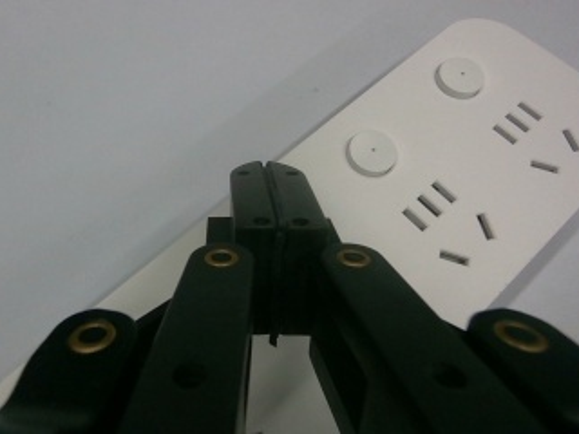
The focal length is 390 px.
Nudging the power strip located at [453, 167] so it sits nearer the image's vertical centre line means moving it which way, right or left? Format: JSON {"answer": "left"}
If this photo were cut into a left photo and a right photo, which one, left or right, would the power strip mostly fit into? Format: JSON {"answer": "right"}
